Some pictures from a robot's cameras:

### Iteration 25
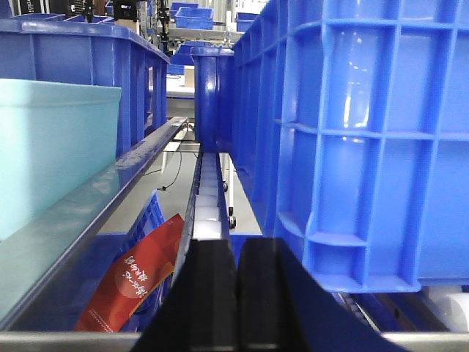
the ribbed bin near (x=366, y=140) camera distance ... 7.1 inches.

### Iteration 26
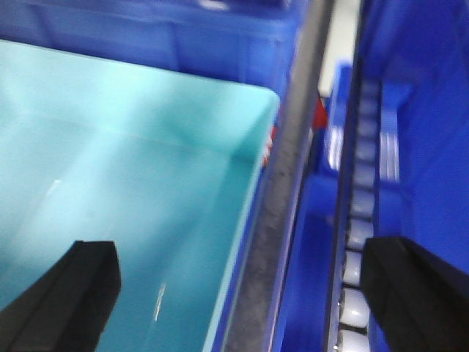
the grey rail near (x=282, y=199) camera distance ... 14.2 inches.
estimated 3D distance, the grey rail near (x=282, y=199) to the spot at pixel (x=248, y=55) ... 5.6 inches.
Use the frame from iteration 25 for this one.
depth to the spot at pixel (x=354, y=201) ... 7.4 inches.
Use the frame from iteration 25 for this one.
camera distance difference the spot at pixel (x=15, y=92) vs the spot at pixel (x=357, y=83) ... 1.7 inches.
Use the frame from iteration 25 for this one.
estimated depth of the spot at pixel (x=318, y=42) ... 6.8 inches.
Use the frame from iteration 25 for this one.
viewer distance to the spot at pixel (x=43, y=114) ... 10.0 inches.
